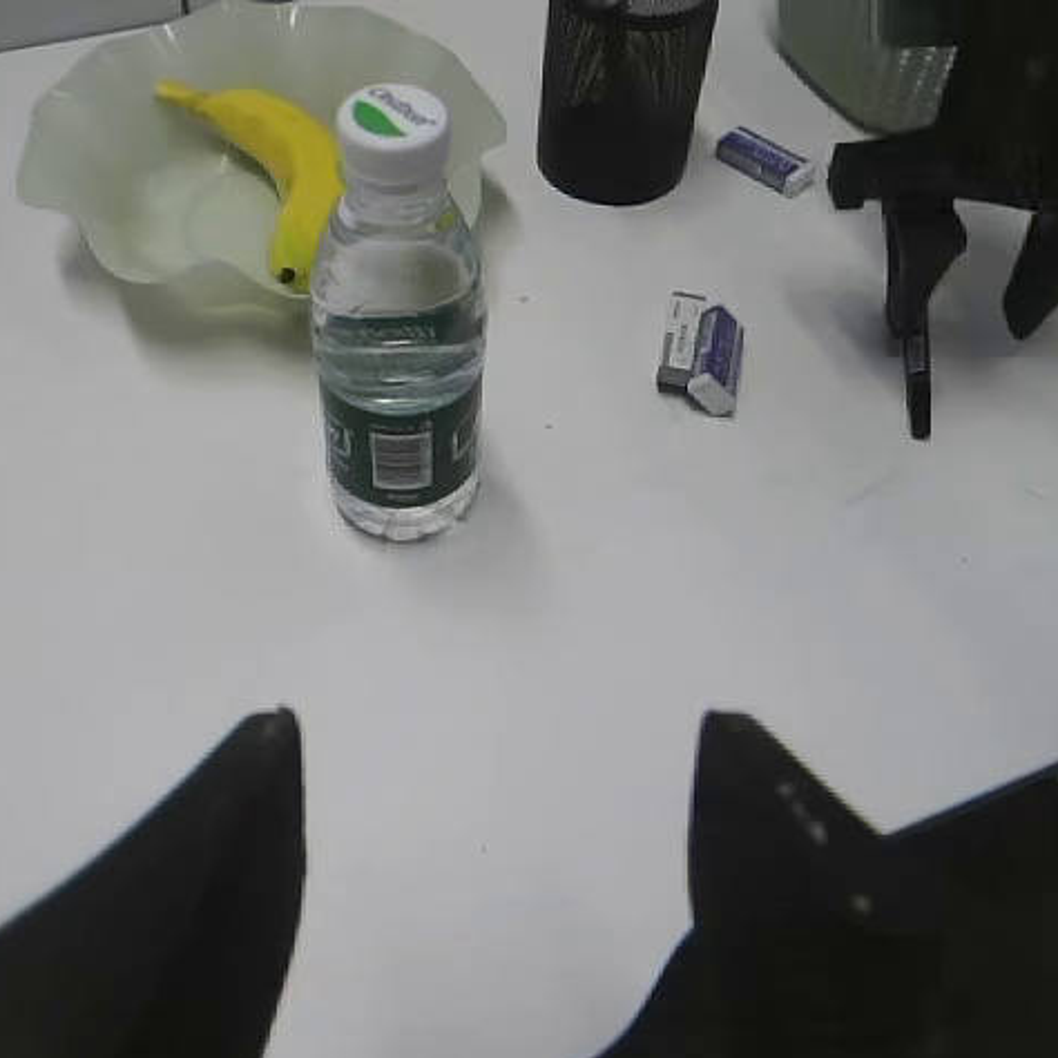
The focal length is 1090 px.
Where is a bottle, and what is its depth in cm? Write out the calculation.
Position in the image: (398, 302)
Edge pixels: (313, 313), (483, 313)
Size in the image = 483 − 313 = 170 px
Real size ≈ 5.3 cm
Distance = focal length × real size ÷ size in the image = 1090 × 5.3 ÷ 170 = 34.0 cm
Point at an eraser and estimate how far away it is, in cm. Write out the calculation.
Position in the image: (746, 150)
Edge pixels: (720, 139), (810, 184)
Size in the image = √((810 − 720)² + (184 − 139)²) = 101 px
Real size ≈ 5.2 cm
Distance = focal length × real size ÷ size in the image = 1090 × 5.2 ÷ 101 = 56.1 cm
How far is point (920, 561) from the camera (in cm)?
42.2
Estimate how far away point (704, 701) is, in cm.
38.4
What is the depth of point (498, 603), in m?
0.407
